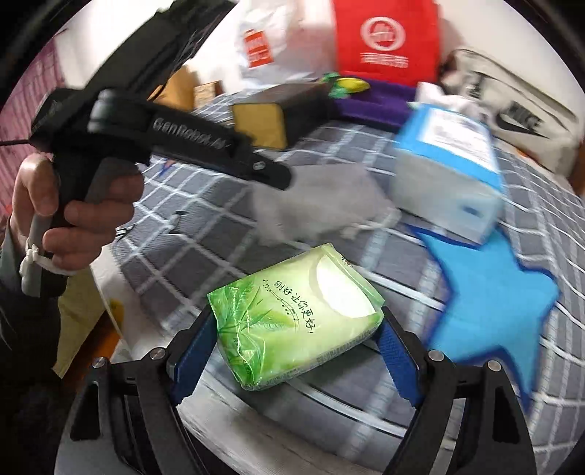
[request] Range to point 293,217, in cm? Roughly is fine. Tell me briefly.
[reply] 17 cm, roughly.
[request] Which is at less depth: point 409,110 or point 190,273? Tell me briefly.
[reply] Should be point 190,273.
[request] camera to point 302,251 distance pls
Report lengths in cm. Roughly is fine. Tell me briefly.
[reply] Approximately 15 cm.
